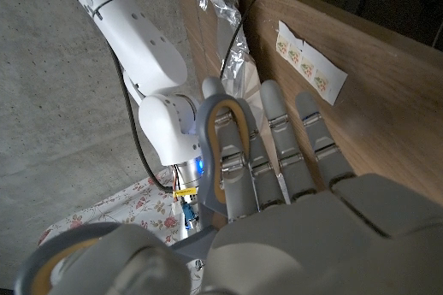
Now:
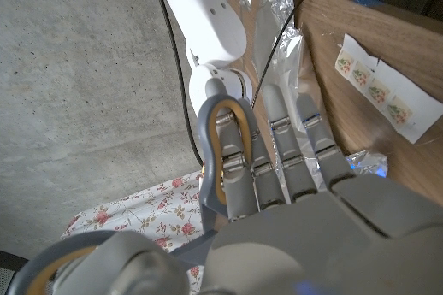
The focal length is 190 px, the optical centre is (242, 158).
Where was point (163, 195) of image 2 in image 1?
[140, 194]
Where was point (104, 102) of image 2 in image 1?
[61, 104]
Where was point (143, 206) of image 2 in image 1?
[120, 208]
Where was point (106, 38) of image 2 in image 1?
[52, 34]
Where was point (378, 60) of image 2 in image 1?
[303, 41]
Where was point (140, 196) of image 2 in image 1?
[116, 198]
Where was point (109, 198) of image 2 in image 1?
[82, 206]
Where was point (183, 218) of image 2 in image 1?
[164, 213]
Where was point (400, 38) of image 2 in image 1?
[314, 23]
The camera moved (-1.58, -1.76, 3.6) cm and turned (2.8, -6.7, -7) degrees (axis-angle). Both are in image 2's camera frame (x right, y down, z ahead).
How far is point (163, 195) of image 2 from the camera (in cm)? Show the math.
Same point in image 1: (140, 194)
Lens distortion: small
With the camera's turn undone = (140, 194) rotated by (-2.8, 6.7, 7) degrees = (162, 191)
Shift in y = 191 - 195 = -4 px, too small to triangulate
Estimated depth ≈ 100.6 cm
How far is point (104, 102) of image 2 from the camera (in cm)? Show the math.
Same point in image 1: (61, 104)
Lens distortion: small, but non-square pixels can throw off triangulation
Estimated depth ≈ 77.9 cm
